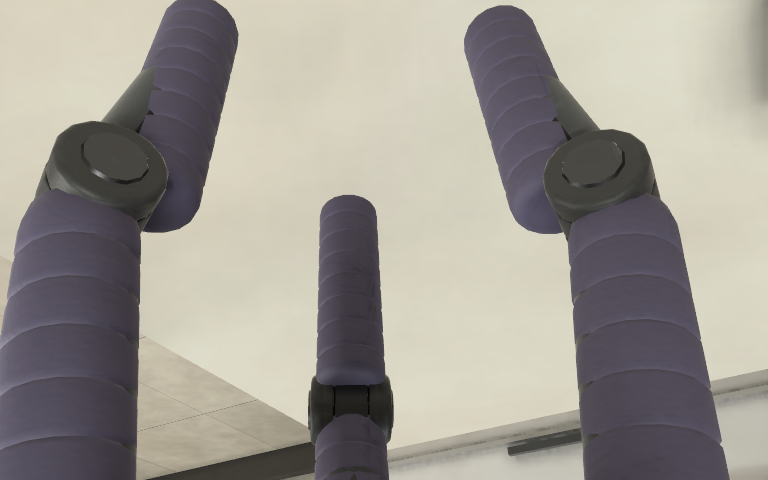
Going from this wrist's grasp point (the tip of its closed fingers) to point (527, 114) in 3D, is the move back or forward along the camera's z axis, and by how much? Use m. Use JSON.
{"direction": "back", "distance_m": 0.030}

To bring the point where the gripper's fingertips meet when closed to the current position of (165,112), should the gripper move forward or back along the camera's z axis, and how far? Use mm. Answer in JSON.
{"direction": "back", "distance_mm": 35}

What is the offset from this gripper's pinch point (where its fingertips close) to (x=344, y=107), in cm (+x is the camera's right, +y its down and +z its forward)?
(-1.5, -5.2, 22.6)

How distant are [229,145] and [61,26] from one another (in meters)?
0.103

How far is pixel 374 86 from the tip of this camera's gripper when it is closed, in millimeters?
223

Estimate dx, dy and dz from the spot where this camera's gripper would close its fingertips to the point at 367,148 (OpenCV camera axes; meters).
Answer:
(-0.003, -0.033, 0.252)

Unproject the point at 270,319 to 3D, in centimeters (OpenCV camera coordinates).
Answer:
(-9.4, 6.6, 53.5)

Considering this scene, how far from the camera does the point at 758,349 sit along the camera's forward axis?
0.618 metres

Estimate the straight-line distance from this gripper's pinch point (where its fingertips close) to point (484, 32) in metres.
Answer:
0.032

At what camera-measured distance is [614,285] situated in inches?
2.93

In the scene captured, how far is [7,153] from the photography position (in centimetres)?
37.1

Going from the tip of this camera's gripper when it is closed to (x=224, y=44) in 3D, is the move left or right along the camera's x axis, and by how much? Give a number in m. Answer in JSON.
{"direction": "left", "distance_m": 0.021}

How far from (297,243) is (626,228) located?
0.384 m

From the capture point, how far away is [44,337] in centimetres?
6.5

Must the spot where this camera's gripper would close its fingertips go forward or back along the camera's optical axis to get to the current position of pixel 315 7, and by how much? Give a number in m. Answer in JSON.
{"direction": "forward", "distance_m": 0.175}

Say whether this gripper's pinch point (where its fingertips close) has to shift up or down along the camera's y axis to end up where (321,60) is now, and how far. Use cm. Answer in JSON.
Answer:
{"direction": "up", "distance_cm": 7.0}

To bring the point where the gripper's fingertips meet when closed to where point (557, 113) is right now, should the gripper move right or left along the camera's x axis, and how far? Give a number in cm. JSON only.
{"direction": "right", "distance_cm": 3.3}

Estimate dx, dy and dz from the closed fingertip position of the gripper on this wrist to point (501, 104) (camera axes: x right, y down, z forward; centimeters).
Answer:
(2.5, -0.1, -2.5)

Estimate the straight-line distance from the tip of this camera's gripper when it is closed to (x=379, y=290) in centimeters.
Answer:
3.5

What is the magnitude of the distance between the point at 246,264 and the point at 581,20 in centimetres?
27.9
